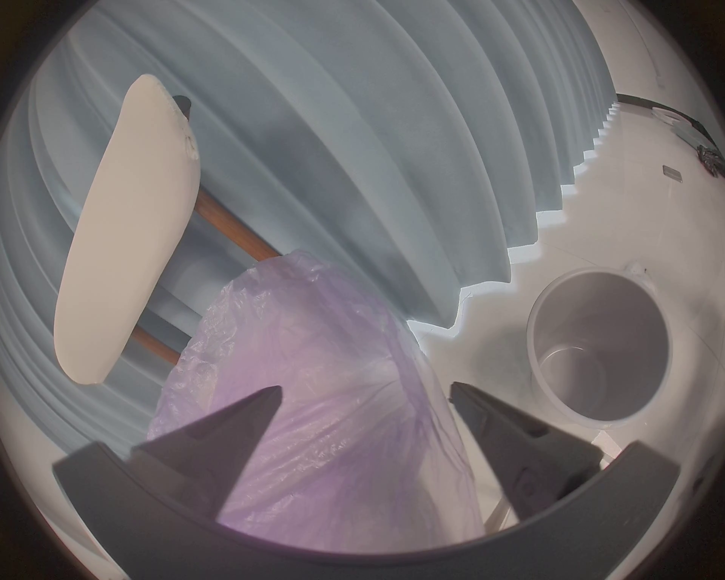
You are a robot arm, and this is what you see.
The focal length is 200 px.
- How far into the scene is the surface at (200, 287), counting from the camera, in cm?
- Maybe 30.2 centimetres.
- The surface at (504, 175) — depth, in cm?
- That's 38.0 centimetres.
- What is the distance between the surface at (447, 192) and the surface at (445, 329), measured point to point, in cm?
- About 38.1 centimetres.
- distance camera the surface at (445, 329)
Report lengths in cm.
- Close to 55.7 centimetres.
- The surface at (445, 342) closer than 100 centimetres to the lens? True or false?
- True
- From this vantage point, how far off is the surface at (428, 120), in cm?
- Estimated at 26.2 centimetres.
